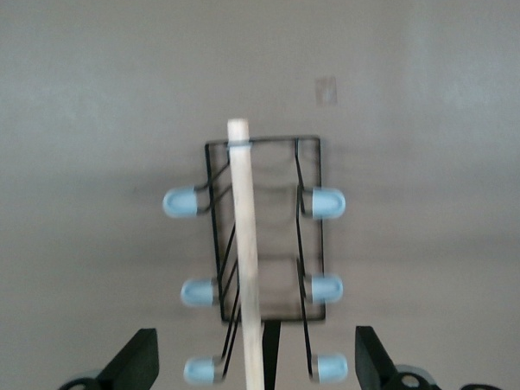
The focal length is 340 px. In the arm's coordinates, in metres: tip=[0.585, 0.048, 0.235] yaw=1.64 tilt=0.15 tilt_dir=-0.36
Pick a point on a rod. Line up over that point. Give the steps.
Rod: at (246, 271)
Where the gripper would land: (282, 215)
Gap right in the image ≈ -0.015 m
Gap up in the image ≈ 0.006 m (measured in the arm's xy plane; from this camera angle, the point appears below the landing spot)
Image right, in the arm's axes = (cos(yaw), sin(yaw)) = (cos(1.64), sin(1.64)) = (-0.069, 0.998)
Image up, in the arm's axes = (-sin(yaw), cos(yaw)) = (-0.998, -0.069)
Move = gap right * image right + gap up * image up = -0.015 * (-0.069, 0.998) + 0.006 * (-0.998, -0.069) = (-0.005, -0.015) m
Target = tip + move = (0.585, 0.048) + (-0.005, -0.015) = (0.580, 0.033) m
Length of the move = sqrt((-0.005)^2 + (-0.015)^2) = 0.016 m
Already lined up (within 0.02 m)? 0.016 < 0.02, so yes
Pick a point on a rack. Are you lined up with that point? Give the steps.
Rack: at (263, 229)
Where the gripper would land: (282, 215)
Gap right in the image ≈ -0.022 m
Gap up in the image ≈ -0.018 m
Image right, in the arm's axes = (cos(yaw), sin(yaw)) = (cos(1.64), sin(1.64)) = (-0.069, 0.998)
Image up, in the arm's axes = (-sin(yaw), cos(yaw)) = (-0.998, -0.069)
Move = gap right * image right + gap up * image up = -0.022 * (-0.069, 0.998) + (-0.018) * (-0.998, -0.069) = (0.019, -0.021) m
Target = tip + move = (0.585, 0.048) + (0.019, -0.021) = (0.604, 0.027) m
Length of the move = sqrt(0.019^2 + (-0.021)^2) = 0.028 m
Lined up (within 0.02 m)? 0.028 >= 0.02, so no
